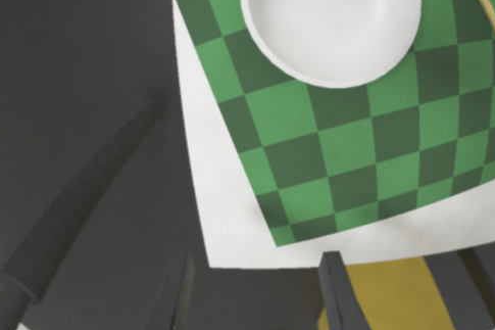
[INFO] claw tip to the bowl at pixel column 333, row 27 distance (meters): 0.13
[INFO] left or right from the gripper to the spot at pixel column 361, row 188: right
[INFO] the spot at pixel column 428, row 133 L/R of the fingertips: right
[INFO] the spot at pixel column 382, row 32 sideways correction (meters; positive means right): 0.07
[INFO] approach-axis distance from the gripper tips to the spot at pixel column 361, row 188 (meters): 0.07
